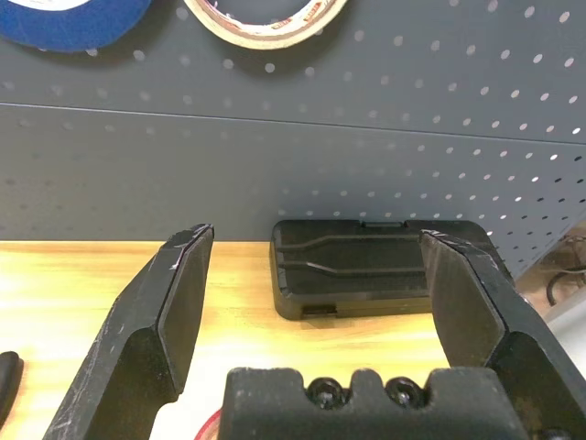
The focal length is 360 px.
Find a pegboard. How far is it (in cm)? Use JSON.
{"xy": [426, 109], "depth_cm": 25.3}
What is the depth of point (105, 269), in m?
0.294
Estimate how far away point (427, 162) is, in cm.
28.9
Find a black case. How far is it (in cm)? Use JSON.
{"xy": [344, 268], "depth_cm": 28.1}
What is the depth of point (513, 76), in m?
0.244
